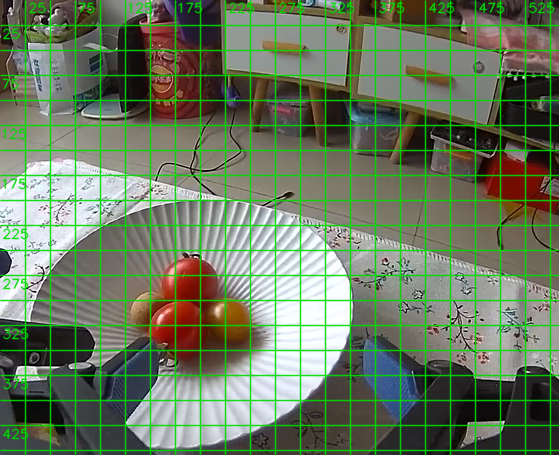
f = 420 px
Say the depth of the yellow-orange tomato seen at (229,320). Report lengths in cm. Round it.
25 centimetres.
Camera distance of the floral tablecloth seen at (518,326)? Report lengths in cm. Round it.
29 centimetres.
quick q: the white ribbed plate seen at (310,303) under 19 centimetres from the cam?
No.
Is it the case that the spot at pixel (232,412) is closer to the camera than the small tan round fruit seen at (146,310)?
Yes.
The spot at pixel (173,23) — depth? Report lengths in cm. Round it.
117 centimetres.
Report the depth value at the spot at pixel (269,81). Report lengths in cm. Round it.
121 centimetres.
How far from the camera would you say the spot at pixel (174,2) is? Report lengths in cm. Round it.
110 centimetres.
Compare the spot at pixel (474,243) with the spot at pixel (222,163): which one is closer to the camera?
The spot at pixel (474,243).
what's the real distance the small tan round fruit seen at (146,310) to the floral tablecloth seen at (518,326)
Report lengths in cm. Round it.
28 centimetres.
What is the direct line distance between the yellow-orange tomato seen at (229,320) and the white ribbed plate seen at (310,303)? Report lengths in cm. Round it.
5 centimetres.
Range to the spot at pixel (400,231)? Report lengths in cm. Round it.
92 centimetres.
